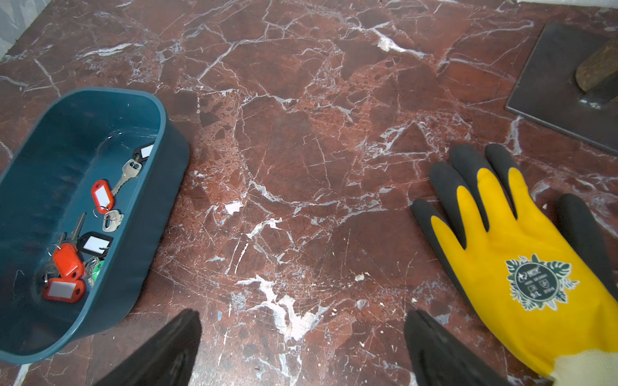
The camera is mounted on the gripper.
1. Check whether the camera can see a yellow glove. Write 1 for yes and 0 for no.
1
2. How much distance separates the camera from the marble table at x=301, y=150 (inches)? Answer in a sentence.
The camera is 10.6 in from the marble table at x=301, y=150.
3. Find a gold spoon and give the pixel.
I don't see the gold spoon anywhere in the frame.
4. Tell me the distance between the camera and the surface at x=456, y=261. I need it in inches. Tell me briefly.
About 7.7 in from the camera.
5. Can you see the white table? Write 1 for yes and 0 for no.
0
